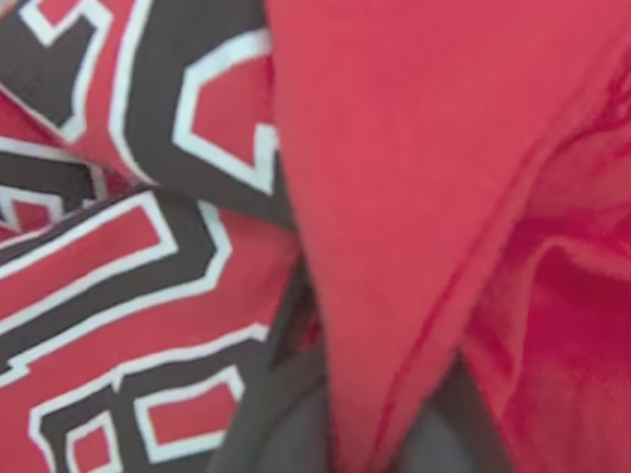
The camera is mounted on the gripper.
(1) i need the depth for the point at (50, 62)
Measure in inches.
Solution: 4.6 in
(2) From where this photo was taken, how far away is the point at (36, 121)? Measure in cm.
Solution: 12.7 cm
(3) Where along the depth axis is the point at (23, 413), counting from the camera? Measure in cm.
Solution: 13.4 cm
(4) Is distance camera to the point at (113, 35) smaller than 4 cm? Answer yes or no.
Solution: no
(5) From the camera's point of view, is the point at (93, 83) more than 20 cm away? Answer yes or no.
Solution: no
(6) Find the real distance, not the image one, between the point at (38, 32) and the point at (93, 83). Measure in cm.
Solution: 1.8 cm
